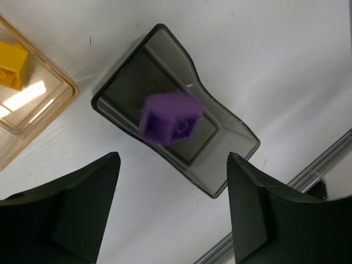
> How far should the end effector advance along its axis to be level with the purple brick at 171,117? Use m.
About 0.053 meters.
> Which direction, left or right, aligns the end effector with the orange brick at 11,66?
Left.
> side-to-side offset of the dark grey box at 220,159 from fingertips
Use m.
Right: 0.067 meters.
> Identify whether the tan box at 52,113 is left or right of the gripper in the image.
Left.
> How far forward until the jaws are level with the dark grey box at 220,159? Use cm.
About 8.2 centimeters.
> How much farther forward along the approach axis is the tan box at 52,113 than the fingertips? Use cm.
About 6.0 centimeters.
